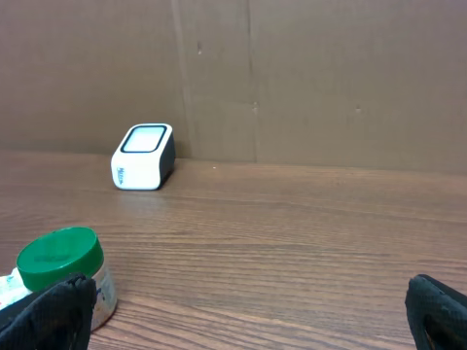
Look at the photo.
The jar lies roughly 254 mm from the fingertips.
